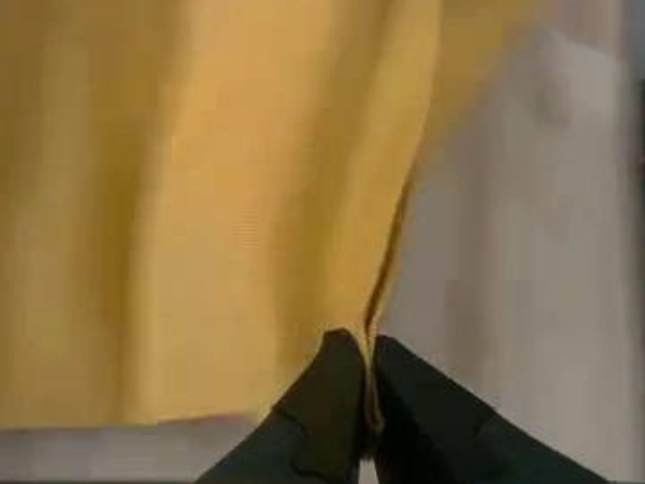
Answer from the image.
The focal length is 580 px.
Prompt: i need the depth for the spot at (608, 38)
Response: ~30.1 cm

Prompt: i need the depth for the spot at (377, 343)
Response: ~10.2 cm

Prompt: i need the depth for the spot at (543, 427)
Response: ~23.6 cm

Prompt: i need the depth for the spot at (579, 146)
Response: ~27.6 cm

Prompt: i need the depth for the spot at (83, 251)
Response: ~15.9 cm

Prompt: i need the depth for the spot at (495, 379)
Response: ~22.8 cm

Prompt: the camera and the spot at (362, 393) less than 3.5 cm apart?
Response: No

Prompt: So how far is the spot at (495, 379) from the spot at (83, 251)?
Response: ~15.9 cm

